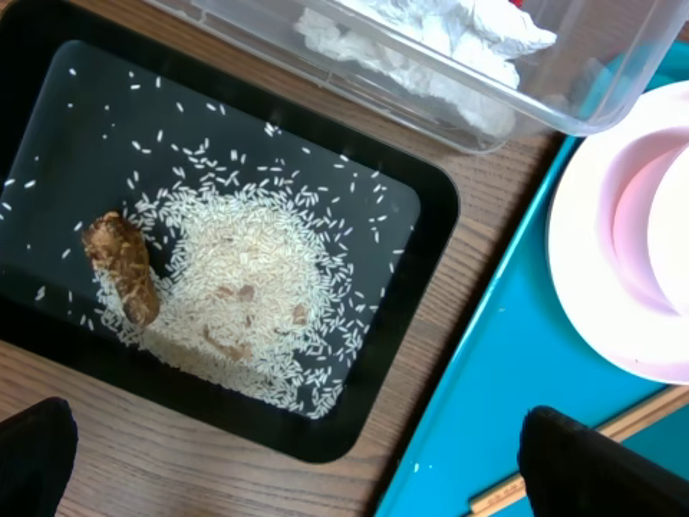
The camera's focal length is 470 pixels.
Distance of the brown scrap at [112, 237] from the gripper fingertips in m?

0.210

The gripper should point straight at the shallow black tray at [42, 23]. How far must it move in each in-plane direction in m?

left by 0.145, then up by 0.077

Tell me whether the teal tray at [523, 365] sits left of the fingers. Answer yes or no.

No

How far past the fingertips, in the pointing direction, is the teal tray at [523, 365] in m?

0.176

